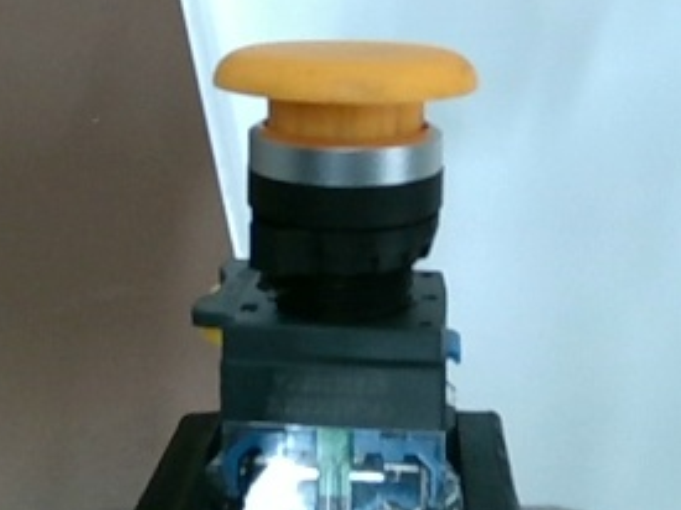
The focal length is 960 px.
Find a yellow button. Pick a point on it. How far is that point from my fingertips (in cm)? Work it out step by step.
Where the fingertips would meet: at (339, 461), depth ≈ 16.4 cm
Yellow button: at (338, 95), depth ≈ 13.4 cm
Ahead = object depth - fingertip depth = 13.4 - 16.4 = -3.0 cm
Right of the fingertips ≈ 0.2 cm
Down from the fingertips ≈ -6.2 cm
Straight-line distance = √(ahead² + right² + down²) = √((-3.0)² + 0.2² + (-6.2)²) = 6.9 cm
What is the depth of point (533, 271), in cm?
30.2
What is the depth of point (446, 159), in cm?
29.1
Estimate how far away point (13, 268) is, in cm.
45.0
